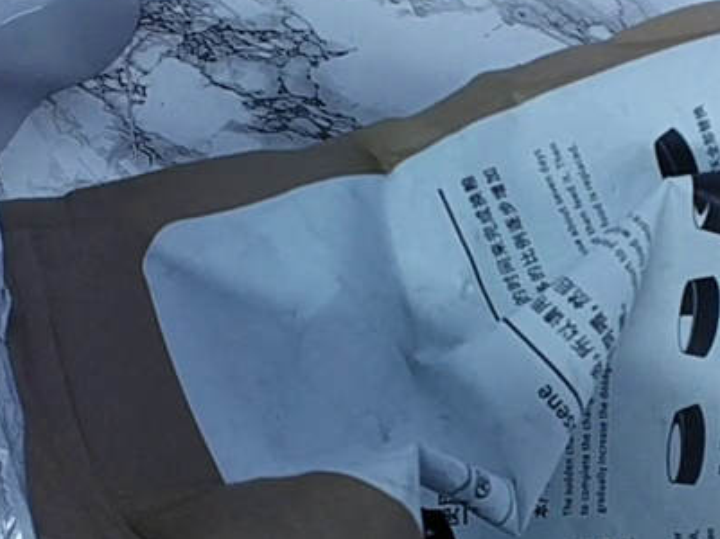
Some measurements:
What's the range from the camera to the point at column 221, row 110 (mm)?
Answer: 288 mm
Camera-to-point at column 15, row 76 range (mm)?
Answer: 273 mm
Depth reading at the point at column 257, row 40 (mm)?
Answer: 298 mm
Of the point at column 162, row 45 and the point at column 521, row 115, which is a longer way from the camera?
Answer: The point at column 162, row 45
